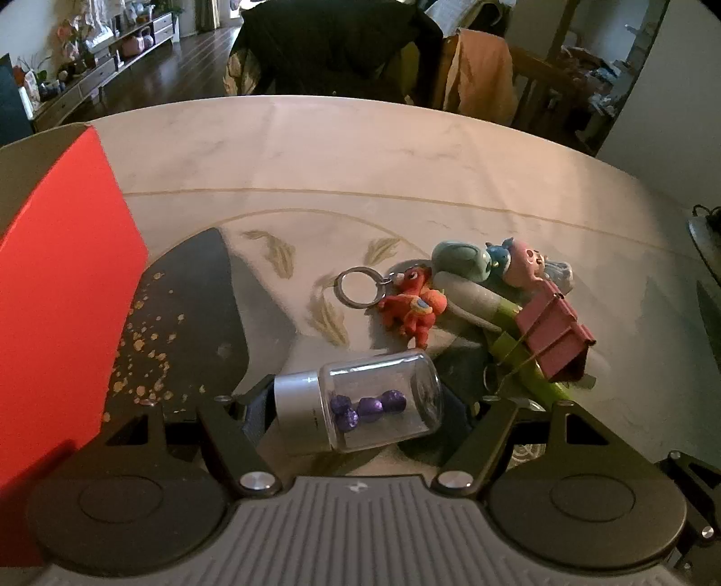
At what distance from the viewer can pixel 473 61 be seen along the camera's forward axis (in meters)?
0.70

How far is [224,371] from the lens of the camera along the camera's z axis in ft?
0.57

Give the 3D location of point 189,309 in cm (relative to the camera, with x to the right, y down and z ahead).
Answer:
(-10.3, 0.6, 18.9)

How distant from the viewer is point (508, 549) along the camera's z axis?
40mm

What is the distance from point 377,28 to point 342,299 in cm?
83.1

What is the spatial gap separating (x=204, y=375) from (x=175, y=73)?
3.29 m

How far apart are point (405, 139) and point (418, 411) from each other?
283 millimetres

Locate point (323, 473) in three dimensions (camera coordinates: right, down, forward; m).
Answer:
(-0.017, 0.085, 0.151)

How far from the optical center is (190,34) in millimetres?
2902

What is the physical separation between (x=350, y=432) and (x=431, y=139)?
307 millimetres

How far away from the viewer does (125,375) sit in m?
0.16

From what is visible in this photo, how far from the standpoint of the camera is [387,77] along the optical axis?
2.472 feet

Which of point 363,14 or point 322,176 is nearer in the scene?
point 322,176

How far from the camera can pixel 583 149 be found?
2.19m

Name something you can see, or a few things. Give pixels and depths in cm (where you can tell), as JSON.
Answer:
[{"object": "clear jar", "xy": [361, 404]}, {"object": "red box", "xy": [59, 280]}, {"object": "red binder clip", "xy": [554, 338], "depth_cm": 15.3}]

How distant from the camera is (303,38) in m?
0.68

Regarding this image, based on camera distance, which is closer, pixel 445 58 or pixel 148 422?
pixel 148 422

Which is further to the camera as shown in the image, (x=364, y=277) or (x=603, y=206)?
(x=603, y=206)
